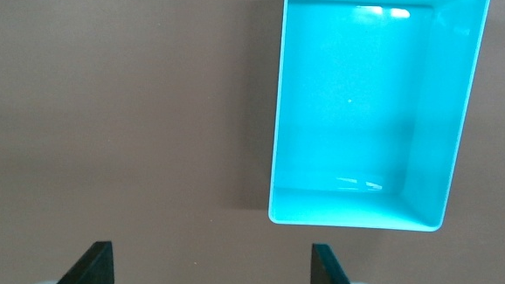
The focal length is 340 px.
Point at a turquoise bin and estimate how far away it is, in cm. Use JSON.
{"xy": [378, 52], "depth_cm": 50.8}
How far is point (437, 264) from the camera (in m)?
0.587
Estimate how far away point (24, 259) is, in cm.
61.1
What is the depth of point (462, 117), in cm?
42.3
